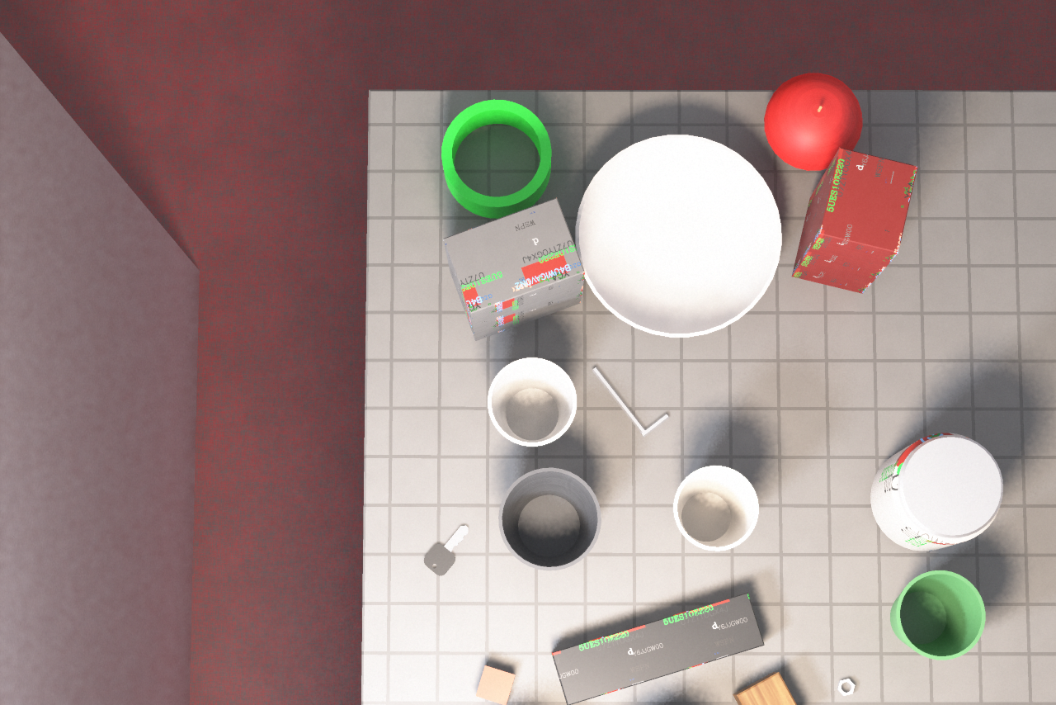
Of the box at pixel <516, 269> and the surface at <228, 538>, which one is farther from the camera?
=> The surface at <228, 538>
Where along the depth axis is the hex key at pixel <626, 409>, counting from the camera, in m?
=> 1.87 meters
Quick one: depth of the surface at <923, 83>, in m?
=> 2.89 meters
